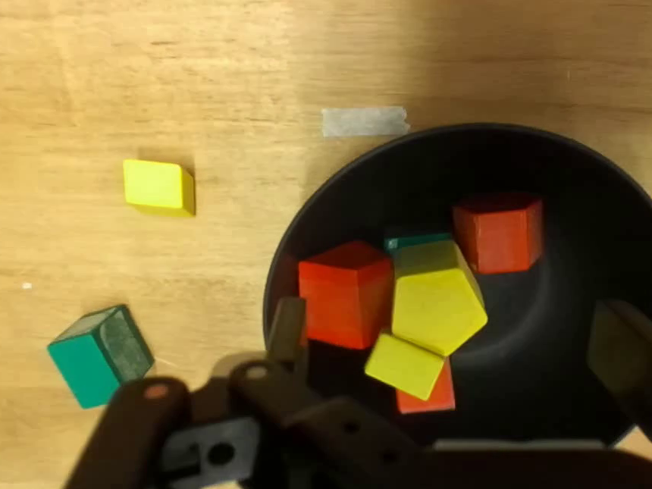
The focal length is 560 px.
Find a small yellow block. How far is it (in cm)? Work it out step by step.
Location: (405, 365)
Opposite edges: (371, 352), (437, 379)
Span in pixels = √((437 − 371)² + (379 − 352)²) = 71 px
True span ≈ 2.8 cm
Distance = focal length × true span / span in pixels = 560 × 2.8 / 71 = 22.1 cm
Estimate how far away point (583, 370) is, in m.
0.269
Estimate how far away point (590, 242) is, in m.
0.255
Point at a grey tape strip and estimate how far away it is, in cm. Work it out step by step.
Location: (365, 121)
Opposite edges: (320, 123), (407, 121)
Span in pixels = √((407 − 320)² + (123 − 121)²) = 87 px
True span ≈ 4.1 cm
Distance = focal length × true span / span in pixels = 560 × 4.1 / 87 = 26.4 cm
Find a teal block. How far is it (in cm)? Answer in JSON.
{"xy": [418, 239], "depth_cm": 25.0}
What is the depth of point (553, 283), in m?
0.280
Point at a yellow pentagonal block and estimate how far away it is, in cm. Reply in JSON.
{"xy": [437, 310], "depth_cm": 22.0}
